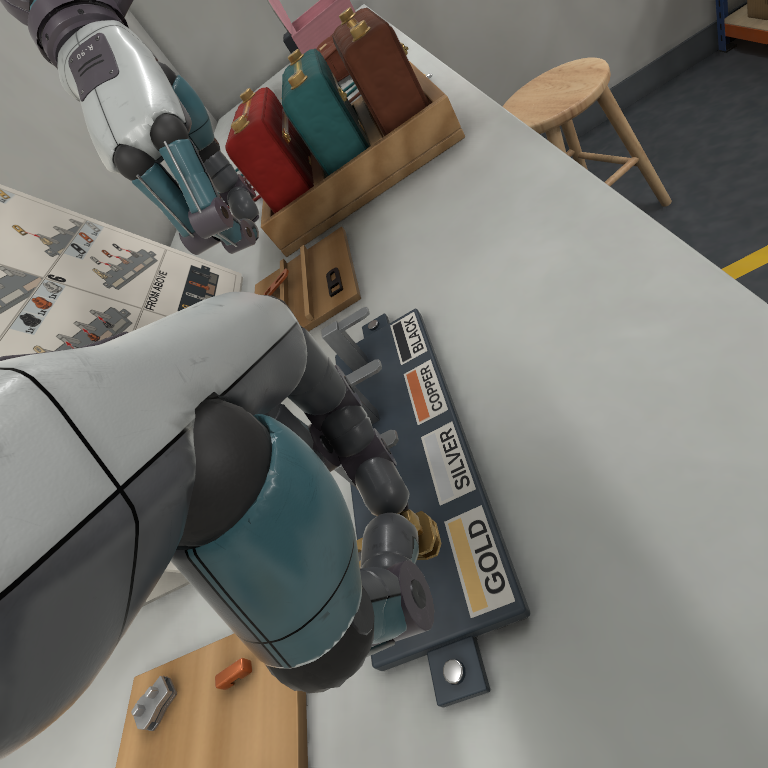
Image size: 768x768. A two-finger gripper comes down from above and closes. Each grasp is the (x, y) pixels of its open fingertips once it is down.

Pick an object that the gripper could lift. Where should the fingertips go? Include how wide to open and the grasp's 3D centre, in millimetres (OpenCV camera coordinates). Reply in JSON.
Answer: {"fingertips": [[148, 678], [166, 732]], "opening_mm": 41, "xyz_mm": [-133, 187, 281]}

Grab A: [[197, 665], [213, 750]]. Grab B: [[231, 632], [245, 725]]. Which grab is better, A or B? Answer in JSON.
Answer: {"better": "B", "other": "misses"}

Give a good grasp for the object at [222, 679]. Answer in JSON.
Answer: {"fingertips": [[235, 648], [239, 703]]}

